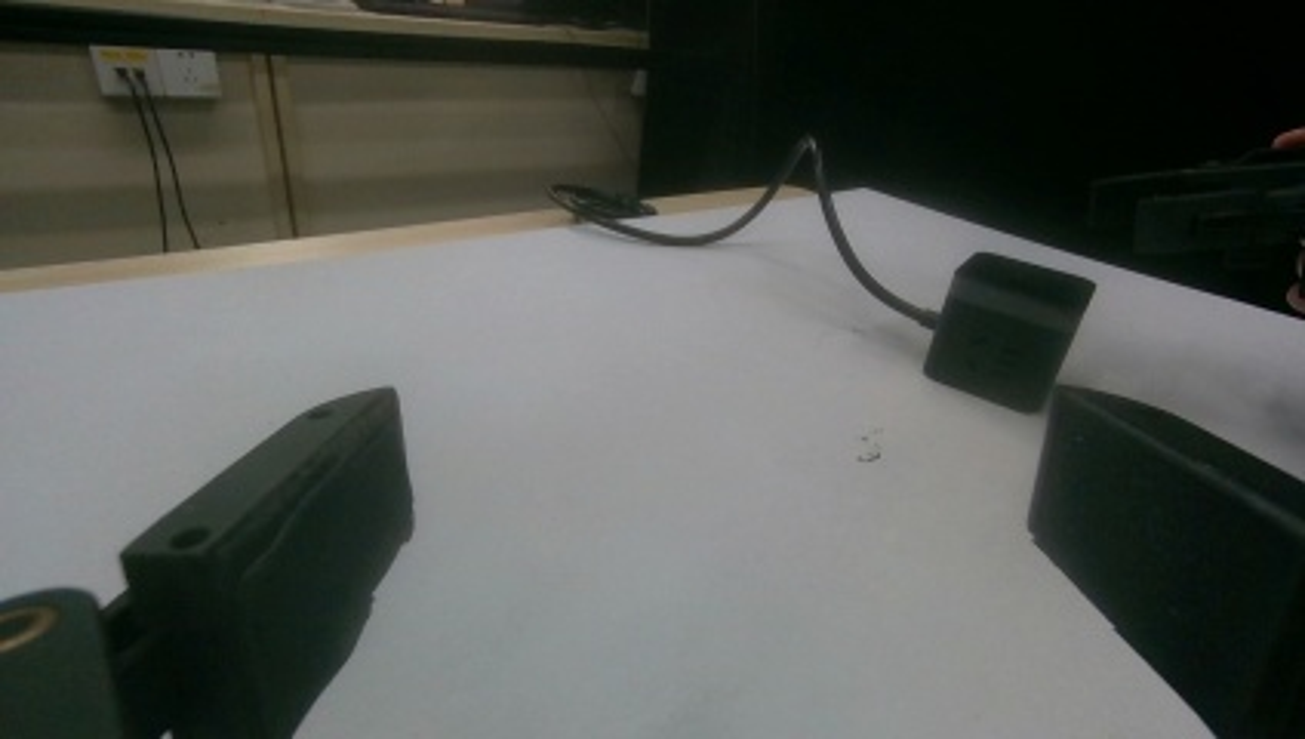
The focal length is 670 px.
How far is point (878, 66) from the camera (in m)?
0.96
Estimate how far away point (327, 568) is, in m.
0.07
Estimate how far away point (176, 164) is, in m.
1.20
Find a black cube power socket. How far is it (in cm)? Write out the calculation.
Pixel: (1017, 303)
Edges: (983, 394), (1031, 264)
Size in pixels = √((1031 − 983)² + (394 − 264)²) = 139 px
Physical size ≈ 7.0 cm
Depth = focal length × physical size / size in pixels = 670 × 7.0 / 139 = 33.7 cm
